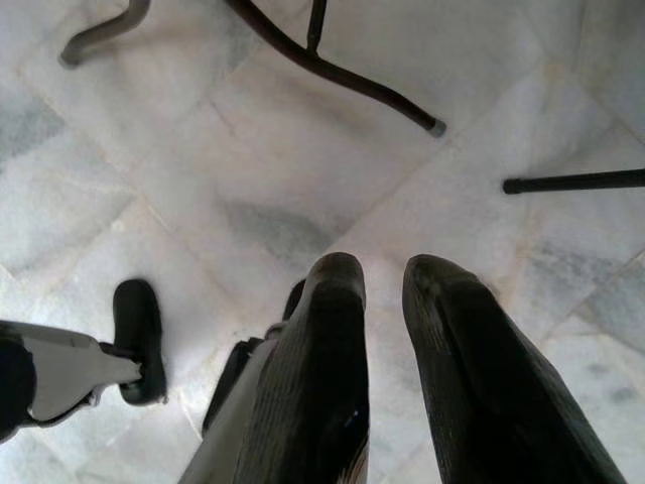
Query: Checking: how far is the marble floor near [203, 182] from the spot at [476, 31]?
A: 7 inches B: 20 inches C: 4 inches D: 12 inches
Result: B
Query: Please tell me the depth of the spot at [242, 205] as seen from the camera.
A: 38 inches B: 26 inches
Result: B
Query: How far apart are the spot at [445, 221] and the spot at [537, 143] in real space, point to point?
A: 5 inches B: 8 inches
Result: B
